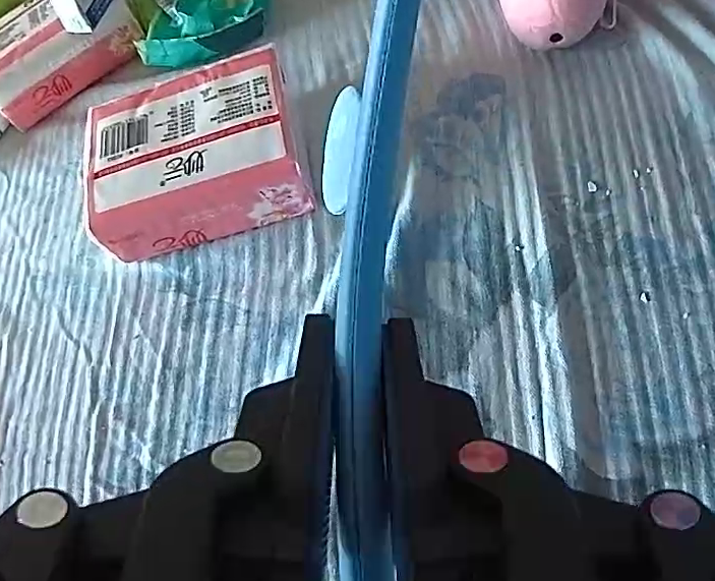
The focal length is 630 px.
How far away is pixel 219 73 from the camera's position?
0.316 m

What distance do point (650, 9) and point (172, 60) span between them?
0.312 metres

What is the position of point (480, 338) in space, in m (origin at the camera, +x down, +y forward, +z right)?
(0.023, 0.292, 0.058)

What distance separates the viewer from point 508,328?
29.0 cm

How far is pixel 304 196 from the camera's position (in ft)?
1.026

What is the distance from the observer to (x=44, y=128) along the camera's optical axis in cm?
39.9

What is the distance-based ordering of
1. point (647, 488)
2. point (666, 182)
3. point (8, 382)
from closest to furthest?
1. point (647, 488)
2. point (666, 182)
3. point (8, 382)

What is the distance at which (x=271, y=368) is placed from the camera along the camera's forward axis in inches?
12.08

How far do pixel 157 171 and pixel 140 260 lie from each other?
6.5 centimetres

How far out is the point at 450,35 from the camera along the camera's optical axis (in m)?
0.359

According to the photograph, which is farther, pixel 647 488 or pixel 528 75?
pixel 528 75

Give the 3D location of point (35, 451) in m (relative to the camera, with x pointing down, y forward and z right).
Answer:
(0.097, 0.313, -0.179)

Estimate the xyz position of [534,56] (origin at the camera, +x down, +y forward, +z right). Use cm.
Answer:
(-13.5, 34.0, 10.6)

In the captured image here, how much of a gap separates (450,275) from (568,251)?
0.196 feet

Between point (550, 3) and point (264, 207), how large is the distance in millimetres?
192

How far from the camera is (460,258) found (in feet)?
1.007

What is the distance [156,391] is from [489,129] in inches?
8.94

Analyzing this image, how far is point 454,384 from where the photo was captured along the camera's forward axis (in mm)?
287

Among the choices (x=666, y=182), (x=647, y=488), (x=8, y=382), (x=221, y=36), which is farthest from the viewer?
(x=221, y=36)

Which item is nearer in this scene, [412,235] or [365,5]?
[412,235]

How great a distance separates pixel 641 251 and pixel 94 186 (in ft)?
0.922

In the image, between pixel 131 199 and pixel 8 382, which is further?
pixel 8 382

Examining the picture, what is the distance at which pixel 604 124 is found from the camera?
316 millimetres
